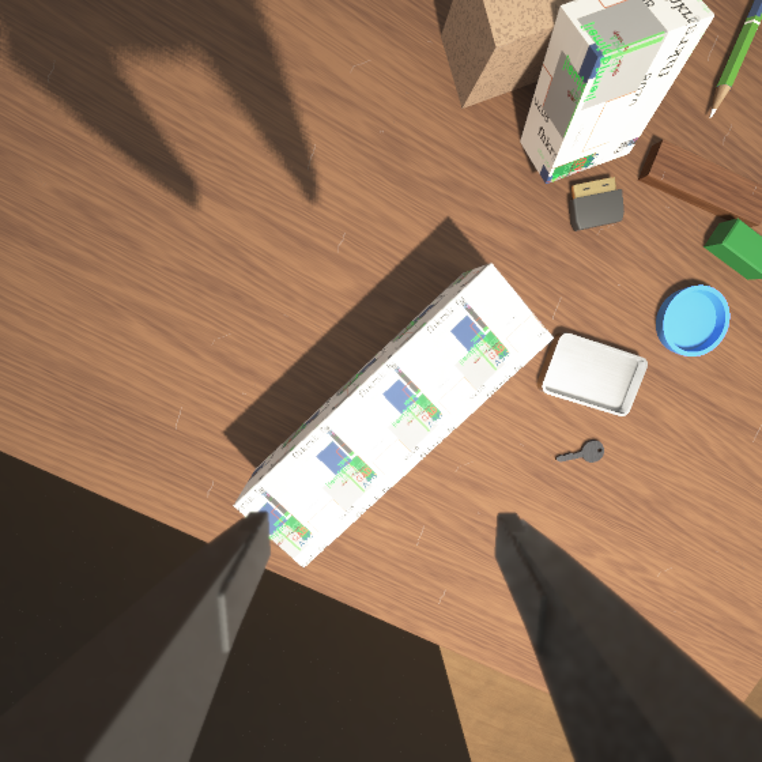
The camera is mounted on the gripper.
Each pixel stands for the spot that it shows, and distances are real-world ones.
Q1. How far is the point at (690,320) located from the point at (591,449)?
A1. 13.4 cm.

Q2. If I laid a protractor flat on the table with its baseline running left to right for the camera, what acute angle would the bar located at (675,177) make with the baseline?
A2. 20°.

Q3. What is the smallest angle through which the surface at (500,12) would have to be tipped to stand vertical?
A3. 90°.

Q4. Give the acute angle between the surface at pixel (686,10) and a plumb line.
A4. 63°.

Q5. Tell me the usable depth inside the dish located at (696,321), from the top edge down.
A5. 0.8 cm.

